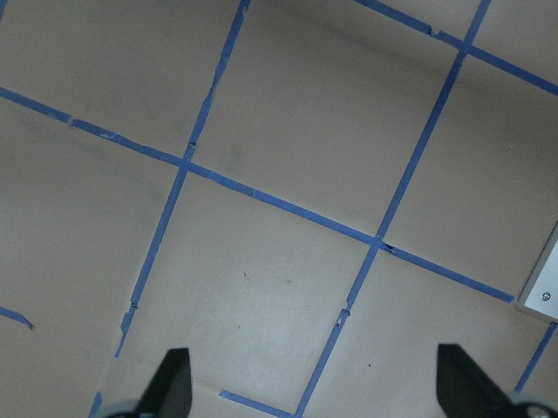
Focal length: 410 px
I'd like the distance from the camera to the spot at pixel column 207, row 375. In cm, please. Round it. Answer: Approximately 50 cm.
In this picture, how far from the camera is the spot at pixel column 241, row 70 (cm)? Round it. Answer: Its depth is about 44 cm.
Estimate the true distance between the spot at pixel column 241, row 70 and the spot at pixel column 57, row 135. In cm, please. Round it. Answer: Roughly 22 cm in a straight line.
depth from camera for the spot at pixel column 103, row 403
In cm, please. Round it. Answer: Depth: 50 cm.
Tell me the distance from the viewpoint to the spot at pixel column 298, row 218. In cm, please. Round it. Answer: Somewhere near 47 cm.
Does the spot at pixel column 89, row 90 fall at a range of less than 27 cm from the camera? Return a boolean. Answer: False
How far are the spot at pixel column 103, row 403 and the spot at pixel column 139, row 226 from each other (cm)? Round it. Answer: Best guess: 23 cm.
